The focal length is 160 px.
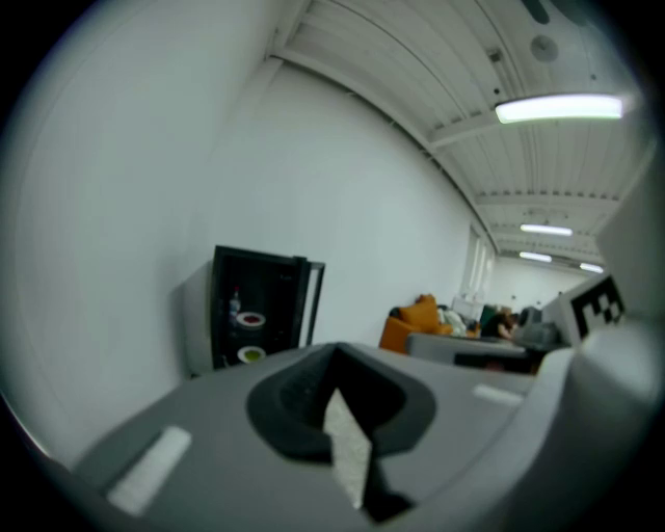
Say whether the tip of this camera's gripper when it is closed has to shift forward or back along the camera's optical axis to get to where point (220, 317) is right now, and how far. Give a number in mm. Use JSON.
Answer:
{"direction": "forward", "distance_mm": 487}

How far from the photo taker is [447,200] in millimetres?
2122

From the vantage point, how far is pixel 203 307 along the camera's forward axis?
31.08 inches

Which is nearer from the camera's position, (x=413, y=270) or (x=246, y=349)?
(x=246, y=349)

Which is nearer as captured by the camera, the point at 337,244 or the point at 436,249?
the point at 337,244

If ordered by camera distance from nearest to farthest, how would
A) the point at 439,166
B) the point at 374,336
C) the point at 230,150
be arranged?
the point at 230,150
the point at 374,336
the point at 439,166

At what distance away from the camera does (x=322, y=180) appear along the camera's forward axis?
1.104 metres

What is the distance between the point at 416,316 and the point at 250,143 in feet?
7.116

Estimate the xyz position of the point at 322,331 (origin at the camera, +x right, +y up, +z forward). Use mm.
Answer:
(-96, -553, 1264)

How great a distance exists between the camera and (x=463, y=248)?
2.674m

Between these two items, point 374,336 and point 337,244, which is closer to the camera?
point 337,244

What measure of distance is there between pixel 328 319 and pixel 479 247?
4.648 meters

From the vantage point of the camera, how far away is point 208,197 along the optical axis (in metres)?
0.749

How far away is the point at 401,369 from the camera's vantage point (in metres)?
0.064

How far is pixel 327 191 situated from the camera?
1.137 metres

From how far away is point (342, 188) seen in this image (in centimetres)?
119.3

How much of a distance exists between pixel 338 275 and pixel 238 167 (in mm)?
1058

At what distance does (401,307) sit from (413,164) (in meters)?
1.763

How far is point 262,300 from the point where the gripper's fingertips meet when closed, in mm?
925

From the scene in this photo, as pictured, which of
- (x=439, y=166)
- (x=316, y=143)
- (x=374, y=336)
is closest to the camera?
(x=316, y=143)

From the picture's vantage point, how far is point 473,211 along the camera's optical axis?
291.1cm

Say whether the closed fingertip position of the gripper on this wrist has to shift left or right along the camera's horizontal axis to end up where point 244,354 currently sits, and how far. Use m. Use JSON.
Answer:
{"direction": "left", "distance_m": 0.492}

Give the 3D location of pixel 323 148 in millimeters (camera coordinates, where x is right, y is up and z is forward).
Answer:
(-82, 946, 1072)

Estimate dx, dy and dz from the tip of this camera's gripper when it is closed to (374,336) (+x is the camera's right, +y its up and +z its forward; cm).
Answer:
(43.5, -70.7, 149.3)

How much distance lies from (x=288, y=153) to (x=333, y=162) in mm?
363

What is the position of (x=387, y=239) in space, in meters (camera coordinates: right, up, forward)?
(0.526, 0.270, 1.496)

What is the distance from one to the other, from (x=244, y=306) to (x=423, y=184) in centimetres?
232.4
